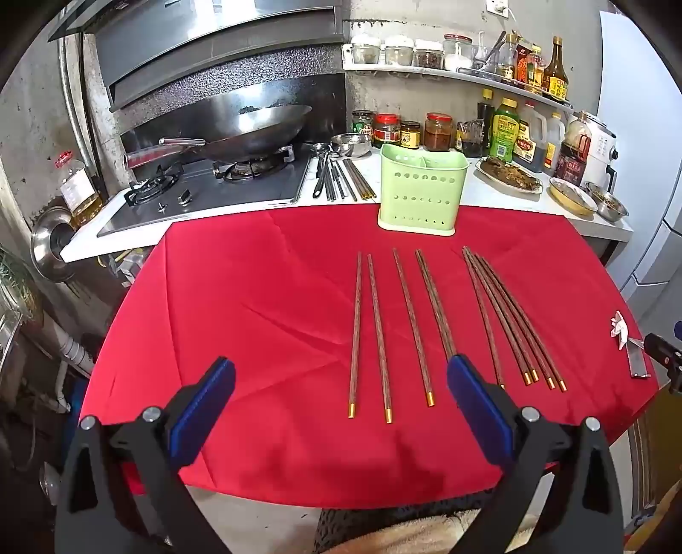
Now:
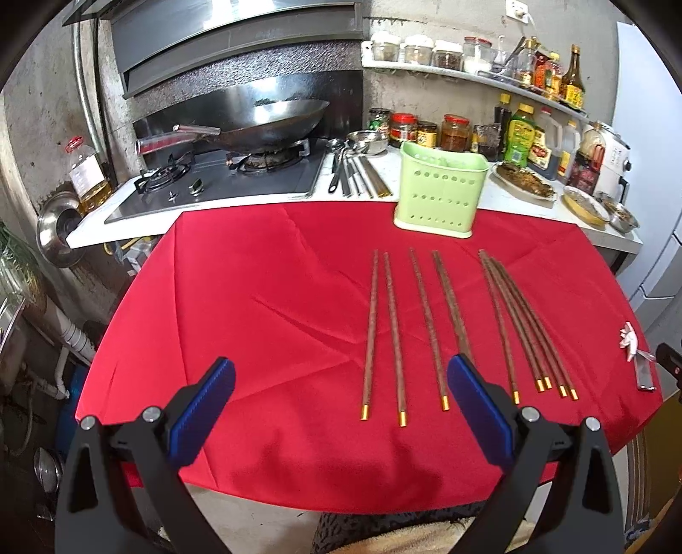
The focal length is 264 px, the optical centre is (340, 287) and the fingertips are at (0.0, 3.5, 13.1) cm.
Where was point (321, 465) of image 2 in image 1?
[316, 462]
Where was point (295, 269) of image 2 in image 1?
[282, 274]
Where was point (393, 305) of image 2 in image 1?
[377, 305]
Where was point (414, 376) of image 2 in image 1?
[398, 373]
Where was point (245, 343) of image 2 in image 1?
[236, 347]
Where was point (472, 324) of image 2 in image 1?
[455, 320]
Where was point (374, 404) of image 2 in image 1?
[360, 402]
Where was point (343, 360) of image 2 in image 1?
[329, 360]
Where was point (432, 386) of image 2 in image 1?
[417, 383]
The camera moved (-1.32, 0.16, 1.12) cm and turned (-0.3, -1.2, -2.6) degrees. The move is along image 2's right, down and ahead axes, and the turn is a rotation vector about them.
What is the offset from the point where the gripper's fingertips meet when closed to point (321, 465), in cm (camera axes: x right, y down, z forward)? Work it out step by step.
Match in image 1: (316, 462)
Lens distortion: too large to triangulate
Estimated depth ≈ 20.6 cm
Right of the camera ≈ -1.8 cm
Down from the camera ≈ 16.7 cm
Offset = (right, down, depth) - fingertips = (-1.8, 16.7, 20.6) - (0.0, 3.5, 13.1) = (-1.8, 13.2, 7.5) cm
Is that point where the fingertips would close? no
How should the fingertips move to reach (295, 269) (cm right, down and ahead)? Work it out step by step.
Match in image 1: (282, 274)
Lens distortion: small
With the camera's turn undone = (282, 274) rotated by (0.3, 1.2, 2.6) degrees = (288, 270)
Parallax in x = 288 - 295 = -7 px, too small to triangulate
Estimated depth ≈ 38.0 cm
Right of the camera = (x - centre x) * depth / focal length = (295 - 340) * 38.0 / 264 = -6.5 cm
Down from the camera = (y - centre y) * depth / focal length = (269 - 287) * 38.0 / 264 = -2.6 cm
Offset = (right, down, depth) - fingertips = (-6.5, -2.6, 38.0) - (0.0, 3.5, 13.1) = (-6.5, -6.1, 24.9) cm
Is that point where the fingertips would close? no
